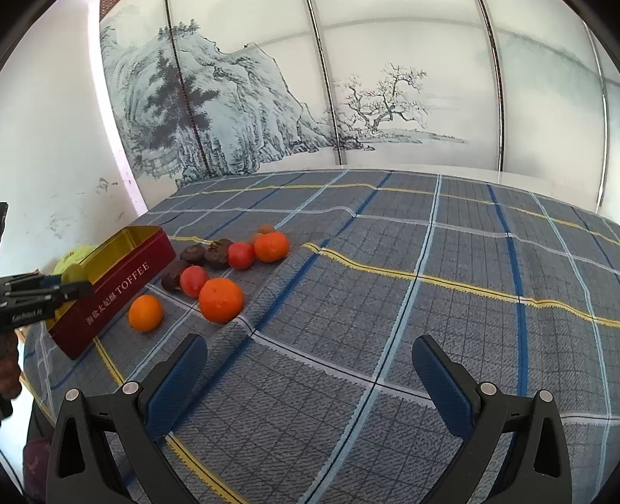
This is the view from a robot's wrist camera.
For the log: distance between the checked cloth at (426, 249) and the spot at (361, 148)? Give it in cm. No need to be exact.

about 53 centimetres

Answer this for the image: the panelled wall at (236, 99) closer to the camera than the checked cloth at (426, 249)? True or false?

false

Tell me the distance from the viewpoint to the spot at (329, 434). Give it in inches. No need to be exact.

about 4 inches

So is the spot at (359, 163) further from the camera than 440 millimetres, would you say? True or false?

true

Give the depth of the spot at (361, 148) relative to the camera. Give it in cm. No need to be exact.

about 66 centimetres

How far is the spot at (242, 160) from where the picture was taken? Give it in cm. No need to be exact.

about 79 centimetres

